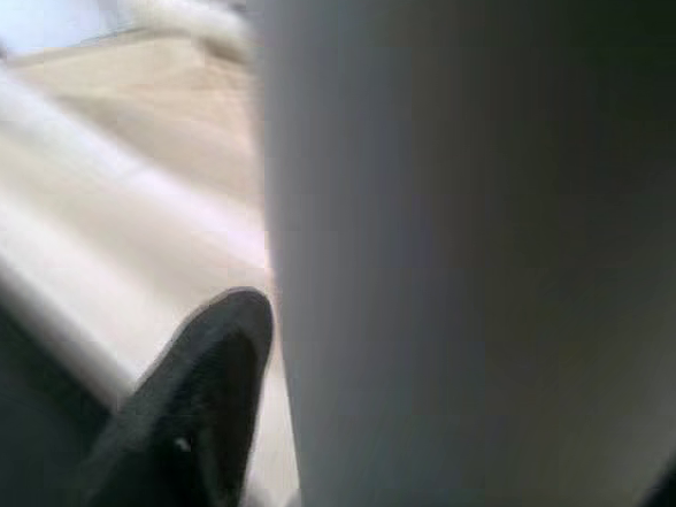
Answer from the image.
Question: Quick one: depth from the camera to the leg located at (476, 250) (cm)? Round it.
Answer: Maybe 5 cm.

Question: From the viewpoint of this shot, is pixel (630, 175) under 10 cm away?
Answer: yep

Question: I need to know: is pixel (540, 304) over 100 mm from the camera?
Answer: nope

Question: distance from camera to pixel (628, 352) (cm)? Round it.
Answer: I'd estimate 6 cm.

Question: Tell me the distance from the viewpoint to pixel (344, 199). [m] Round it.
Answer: 0.06 m or so.

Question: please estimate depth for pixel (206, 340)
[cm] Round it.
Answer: 7 cm, roughly.

